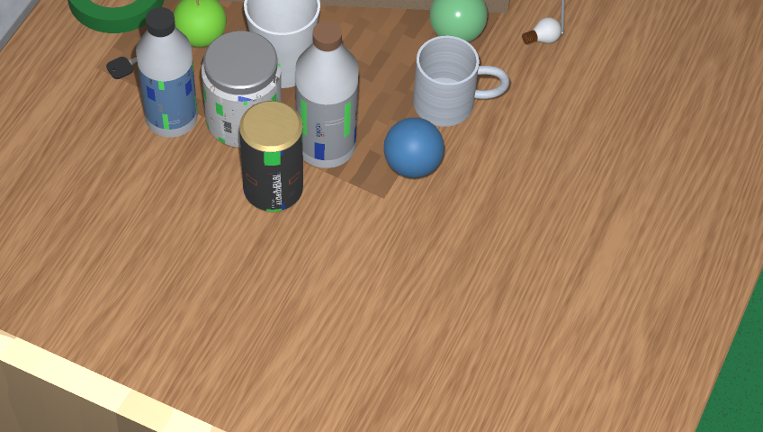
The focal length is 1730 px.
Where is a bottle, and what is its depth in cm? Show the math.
Pixel: (327, 97)
Opposite edges: (296, 94), (357, 94)
Size in pixels = 357 - 296 = 61 px
Physical size ~ 6.5 cm
Distance from the camera = focal length * physical size / size in pixels = 1730 * 6.5 / 61 = 184.3 cm
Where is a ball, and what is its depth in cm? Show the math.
Pixel: (458, 18)
Opposite edges: (430, 21), (486, 21)
Size in pixels = 486 - 430 = 56 px
Physical size ~ 6.4 cm
Distance from the camera = focal length * physical size / size in pixels = 1730 * 6.4 / 56 = 197.7 cm
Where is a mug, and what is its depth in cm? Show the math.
Pixel: (451, 80)
Opposite edges: (423, 118), (476, 52)
Size in pixels = sqrt((476 - 423)**2 + (118 - 52)**2) = 85 px
Physical size ~ 9.6 cm
Distance from the camera = focal length * physical size / size in pixels = 1730 * 9.6 / 85 = 195.4 cm
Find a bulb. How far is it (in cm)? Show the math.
Pixel: (543, 31)
Opposite edges: (530, 30), (560, 29)
Size in pixels = sqrt((560 - 530)**2 + (30 - 29)**2) = 30 px
Physical size ~ 3.5 cm
Distance from the camera = focal length * physical size / size in pixels = 1730 * 3.5 / 30 = 201.8 cm
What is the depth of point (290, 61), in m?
1.932
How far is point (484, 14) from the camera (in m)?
1.990
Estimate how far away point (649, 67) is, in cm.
201.5
